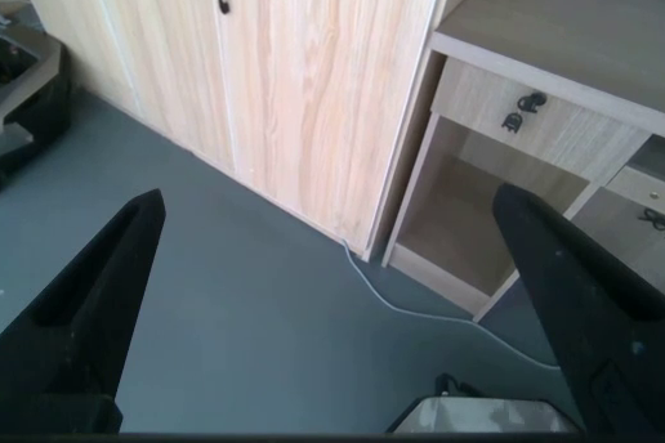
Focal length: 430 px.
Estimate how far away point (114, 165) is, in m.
1.41
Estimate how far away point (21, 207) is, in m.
1.29
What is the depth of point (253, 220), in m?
1.30
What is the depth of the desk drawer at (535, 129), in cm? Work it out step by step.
Actual size ≈ 9.8 cm
Edge pixels: (527, 152), (549, 96)
Size in the image = √((549 - 527)² + (152 - 96)²) = 60 px
Depth = focal length × actual size / size in the image = 430 × 9.8 / 60 = 70.2 cm
